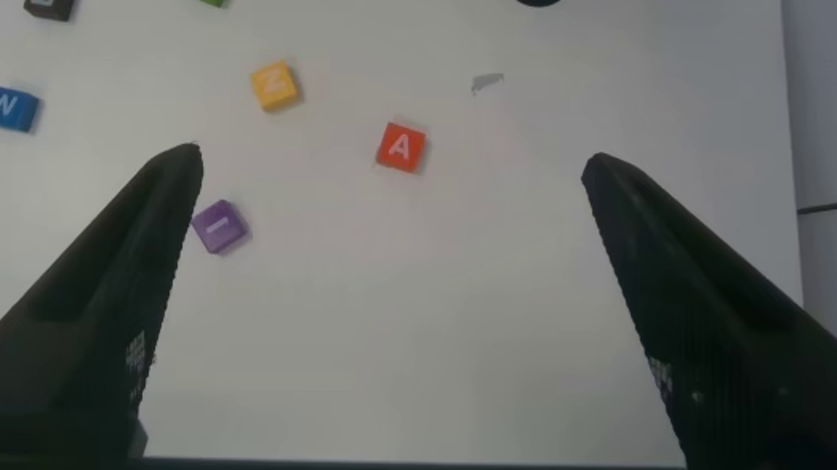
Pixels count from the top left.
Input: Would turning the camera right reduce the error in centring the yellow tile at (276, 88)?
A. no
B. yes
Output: A.
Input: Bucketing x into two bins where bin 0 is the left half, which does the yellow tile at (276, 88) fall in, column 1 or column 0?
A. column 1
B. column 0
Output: B.
